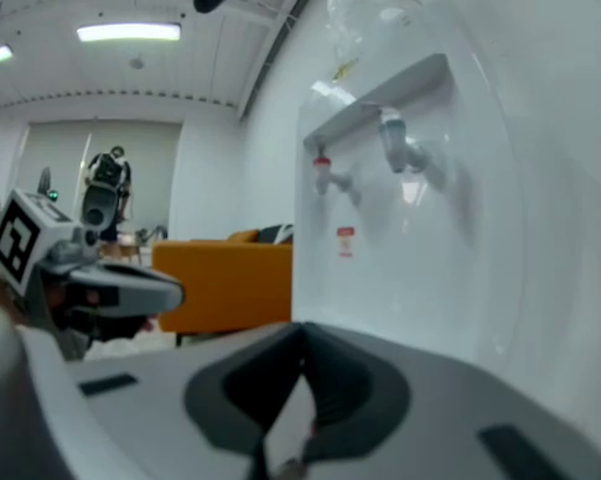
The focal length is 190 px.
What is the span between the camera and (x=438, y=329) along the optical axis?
14.4 cm

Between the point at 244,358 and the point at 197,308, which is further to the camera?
the point at 197,308

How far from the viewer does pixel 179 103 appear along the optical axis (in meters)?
2.434

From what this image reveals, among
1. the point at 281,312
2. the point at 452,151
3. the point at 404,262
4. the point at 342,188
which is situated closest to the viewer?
the point at 452,151

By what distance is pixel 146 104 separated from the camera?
2.188m

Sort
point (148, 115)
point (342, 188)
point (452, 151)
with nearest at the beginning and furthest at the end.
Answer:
point (452, 151), point (342, 188), point (148, 115)

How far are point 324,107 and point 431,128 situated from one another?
164 millimetres

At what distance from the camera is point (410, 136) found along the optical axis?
17.0 centimetres

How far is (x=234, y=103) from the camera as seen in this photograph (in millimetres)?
2745

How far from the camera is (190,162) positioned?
2.585 metres

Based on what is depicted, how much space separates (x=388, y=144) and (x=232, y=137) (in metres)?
3.431

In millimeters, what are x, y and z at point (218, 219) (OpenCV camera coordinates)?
(-1276, -313, 2756)

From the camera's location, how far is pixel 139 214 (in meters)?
2.413

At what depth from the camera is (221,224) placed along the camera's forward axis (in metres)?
2.770

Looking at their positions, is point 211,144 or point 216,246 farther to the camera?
point 211,144

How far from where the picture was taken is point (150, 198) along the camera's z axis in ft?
8.174

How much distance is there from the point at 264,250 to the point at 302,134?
0.619 m

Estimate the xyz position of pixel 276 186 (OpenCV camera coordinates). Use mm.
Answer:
(-176, -403, 1350)

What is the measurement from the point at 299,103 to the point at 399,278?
128.5cm

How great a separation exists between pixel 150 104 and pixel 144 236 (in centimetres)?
228.3

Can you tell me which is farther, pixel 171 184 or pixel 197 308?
pixel 171 184

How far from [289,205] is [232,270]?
54.8 cm

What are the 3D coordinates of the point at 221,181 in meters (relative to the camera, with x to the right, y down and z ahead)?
(-1.277, -0.940, 2.776)
